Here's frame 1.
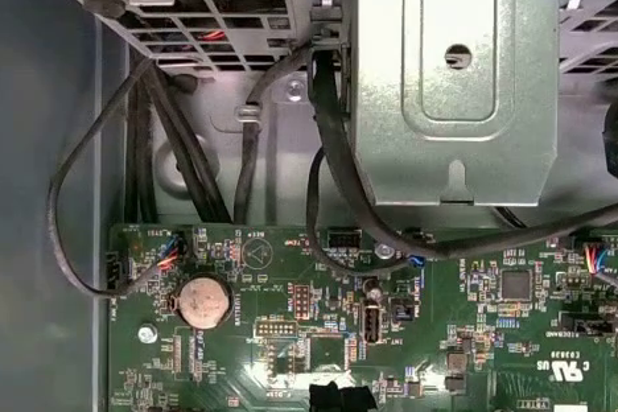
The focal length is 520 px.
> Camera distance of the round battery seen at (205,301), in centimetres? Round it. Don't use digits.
Twenty centimetres.
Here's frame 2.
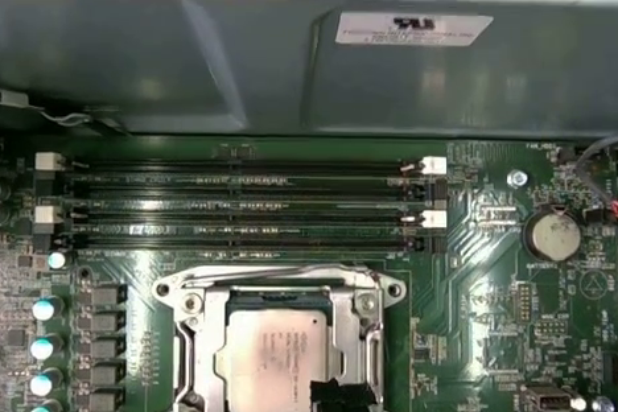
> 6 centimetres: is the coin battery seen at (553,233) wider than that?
No.
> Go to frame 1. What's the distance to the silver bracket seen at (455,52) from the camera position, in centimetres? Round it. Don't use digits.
Twelve centimetres.
